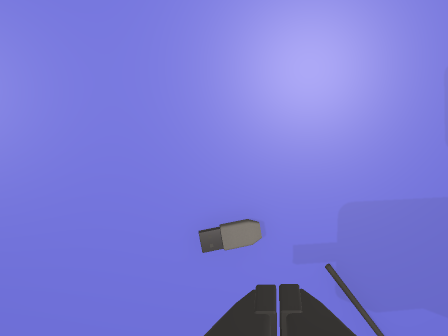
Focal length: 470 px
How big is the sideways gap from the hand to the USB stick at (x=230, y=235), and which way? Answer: left by 2.5 cm
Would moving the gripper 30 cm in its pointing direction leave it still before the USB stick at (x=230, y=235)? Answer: no
